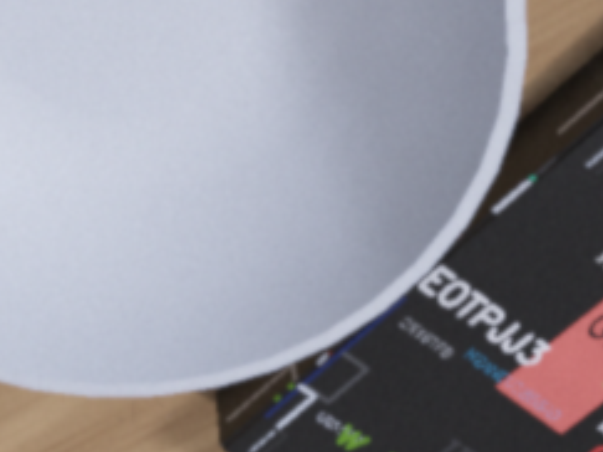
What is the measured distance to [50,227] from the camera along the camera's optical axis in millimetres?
268

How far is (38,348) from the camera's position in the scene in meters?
0.26

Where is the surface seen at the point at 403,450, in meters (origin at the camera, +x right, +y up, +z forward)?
(0.022, -0.050, 0.306)

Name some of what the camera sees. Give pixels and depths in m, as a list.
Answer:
- bowl [115, 38]: 0.257 m

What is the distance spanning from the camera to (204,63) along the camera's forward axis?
263 millimetres

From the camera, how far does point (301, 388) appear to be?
0.961ft

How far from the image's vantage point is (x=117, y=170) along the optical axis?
0.892 ft

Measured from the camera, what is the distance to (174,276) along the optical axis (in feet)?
0.89

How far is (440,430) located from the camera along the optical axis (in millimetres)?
304

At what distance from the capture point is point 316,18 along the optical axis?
0.26m
